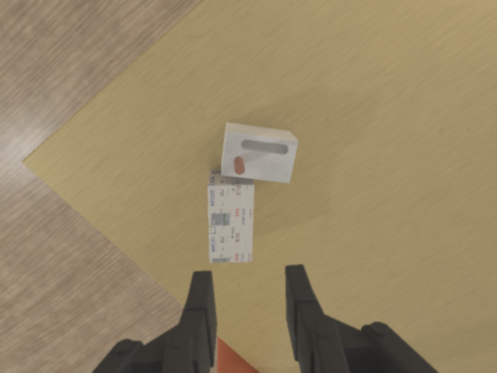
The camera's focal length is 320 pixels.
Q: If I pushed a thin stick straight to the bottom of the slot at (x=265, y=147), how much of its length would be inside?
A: about 8 mm
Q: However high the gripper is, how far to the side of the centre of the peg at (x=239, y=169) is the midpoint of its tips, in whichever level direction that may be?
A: about 21 mm
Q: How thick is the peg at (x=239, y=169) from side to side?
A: about 11 mm
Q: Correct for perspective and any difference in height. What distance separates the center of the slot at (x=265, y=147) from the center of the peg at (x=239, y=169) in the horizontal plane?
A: about 33 mm
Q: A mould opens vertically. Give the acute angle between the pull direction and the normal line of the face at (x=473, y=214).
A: about 0°
